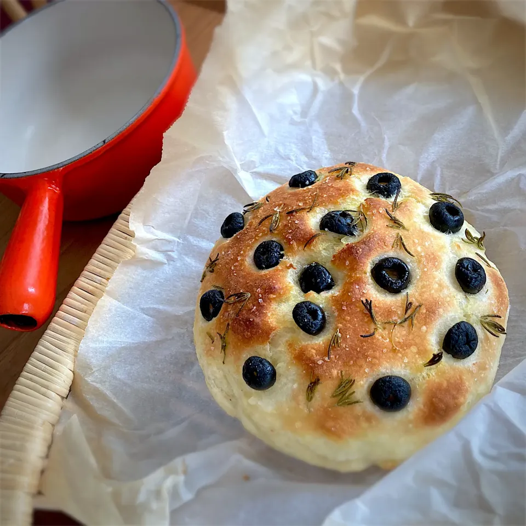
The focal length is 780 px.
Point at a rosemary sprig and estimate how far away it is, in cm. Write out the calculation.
Position in the image: (223, 341)
Edge pixels: (223, 362), (227, 323)
Size in pixels = sqrt((227 - 223)^2 + (362 - 323)^2) = 39 px
Real size: about 2.2 cm
Depth = focal length * real size / size in pixels = 780 * 2.2 / 39 = 44.0 cm
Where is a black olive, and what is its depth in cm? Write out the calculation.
Position in the image: (461, 340)
Edge pixels: (451, 355), (470, 324)
Size in pixels = sqrt((470 - 451)^2 + (355 - 324)^2) = 36 px
Real size: about 2.0 cm
Depth = focal length * real size / size in pixels = 780 * 2.0 / 36 = 43.3 cm
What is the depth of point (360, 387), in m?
0.411
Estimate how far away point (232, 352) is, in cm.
43.7
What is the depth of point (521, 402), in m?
0.413
